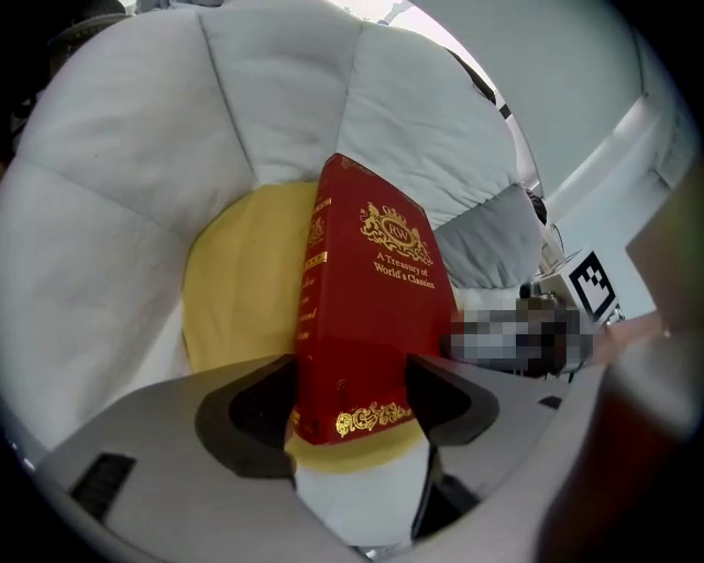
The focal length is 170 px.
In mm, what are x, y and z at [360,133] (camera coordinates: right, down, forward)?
(13, -234, 215)

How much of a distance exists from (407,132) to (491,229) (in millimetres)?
256

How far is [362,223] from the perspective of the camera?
0.479 ft

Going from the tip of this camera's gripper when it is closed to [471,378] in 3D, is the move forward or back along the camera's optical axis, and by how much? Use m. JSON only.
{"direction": "back", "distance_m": 0.065}

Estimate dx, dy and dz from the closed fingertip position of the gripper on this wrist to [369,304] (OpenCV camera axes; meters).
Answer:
(0.003, -0.038, -0.005)

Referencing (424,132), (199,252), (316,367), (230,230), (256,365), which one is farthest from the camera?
(424,132)

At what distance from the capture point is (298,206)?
7.12 inches

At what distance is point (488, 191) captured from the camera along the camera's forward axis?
274 millimetres

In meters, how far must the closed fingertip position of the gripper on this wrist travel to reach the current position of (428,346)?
0.065

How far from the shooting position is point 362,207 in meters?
0.157

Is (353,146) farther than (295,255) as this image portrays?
Yes

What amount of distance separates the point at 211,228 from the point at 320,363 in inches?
5.59

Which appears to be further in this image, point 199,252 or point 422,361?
point 199,252

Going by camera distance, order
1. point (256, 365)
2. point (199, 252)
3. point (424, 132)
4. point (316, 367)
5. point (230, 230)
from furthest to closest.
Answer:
point (424, 132), point (230, 230), point (199, 252), point (316, 367), point (256, 365)

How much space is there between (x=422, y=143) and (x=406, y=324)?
0.307 metres

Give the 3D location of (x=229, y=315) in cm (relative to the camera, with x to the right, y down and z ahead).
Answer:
(-8.9, 2.6, 10.3)

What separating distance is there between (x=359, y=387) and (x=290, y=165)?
0.821ft

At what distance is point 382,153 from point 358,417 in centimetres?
33.8

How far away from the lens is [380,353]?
97mm

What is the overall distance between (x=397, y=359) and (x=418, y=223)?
18.8cm

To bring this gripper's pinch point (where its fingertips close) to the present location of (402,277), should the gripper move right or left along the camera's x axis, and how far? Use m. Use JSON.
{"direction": "right", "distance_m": 0.038}

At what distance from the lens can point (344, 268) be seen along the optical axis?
105 millimetres

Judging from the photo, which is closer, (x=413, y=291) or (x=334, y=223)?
(x=334, y=223)

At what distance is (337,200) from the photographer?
0.399ft

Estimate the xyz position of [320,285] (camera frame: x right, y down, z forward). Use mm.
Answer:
(-19, 4, 100)

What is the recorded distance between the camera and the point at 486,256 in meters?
0.296

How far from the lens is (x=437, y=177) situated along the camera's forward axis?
270 millimetres
